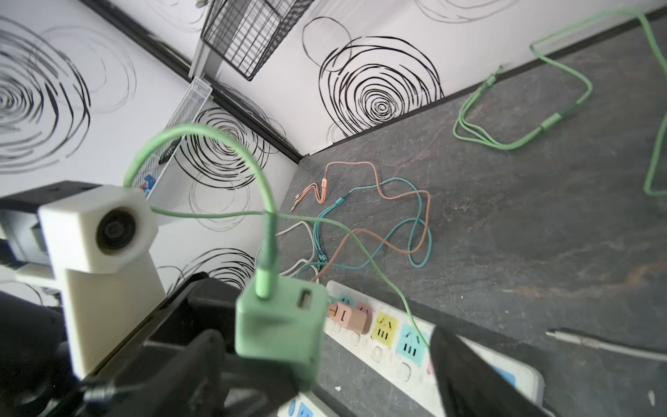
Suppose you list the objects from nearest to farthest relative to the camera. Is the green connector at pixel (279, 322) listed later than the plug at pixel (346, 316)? no
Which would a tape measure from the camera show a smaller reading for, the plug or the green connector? the green connector
